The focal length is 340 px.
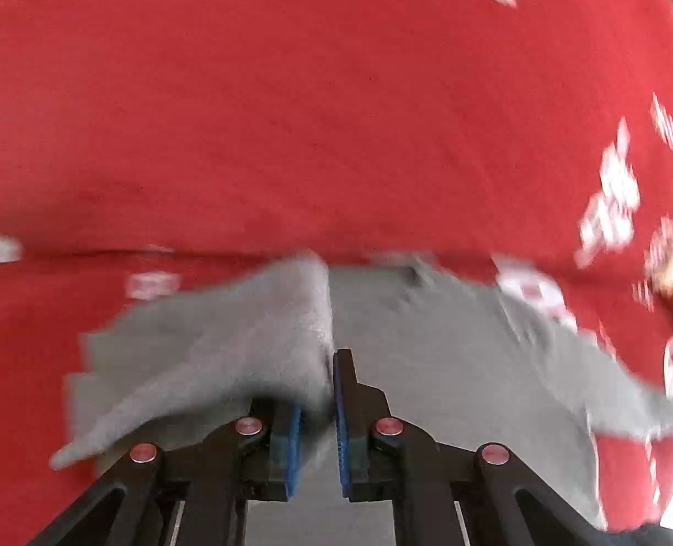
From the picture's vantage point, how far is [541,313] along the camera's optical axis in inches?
13.40

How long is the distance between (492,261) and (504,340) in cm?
10.6

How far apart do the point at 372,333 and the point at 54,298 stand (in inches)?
11.74

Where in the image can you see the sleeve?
[229,353]

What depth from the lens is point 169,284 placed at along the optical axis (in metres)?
0.28

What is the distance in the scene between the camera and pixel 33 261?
0.828 feet

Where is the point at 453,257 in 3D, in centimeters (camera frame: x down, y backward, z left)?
(-1.7, -35.9, -12.8)

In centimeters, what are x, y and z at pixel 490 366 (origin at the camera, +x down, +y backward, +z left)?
(8.6, -28.3, -14.2)

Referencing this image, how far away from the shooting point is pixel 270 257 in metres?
0.32

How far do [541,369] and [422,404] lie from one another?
144mm

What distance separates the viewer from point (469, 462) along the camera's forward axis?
0.07m

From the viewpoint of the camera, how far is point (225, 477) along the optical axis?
6.0cm

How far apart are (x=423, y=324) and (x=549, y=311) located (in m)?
0.18

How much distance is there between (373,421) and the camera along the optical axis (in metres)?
0.08

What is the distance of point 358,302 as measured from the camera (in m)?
0.31

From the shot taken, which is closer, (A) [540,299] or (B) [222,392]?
(B) [222,392]

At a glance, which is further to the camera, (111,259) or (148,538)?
(111,259)

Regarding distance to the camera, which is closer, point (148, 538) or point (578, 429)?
point (148, 538)
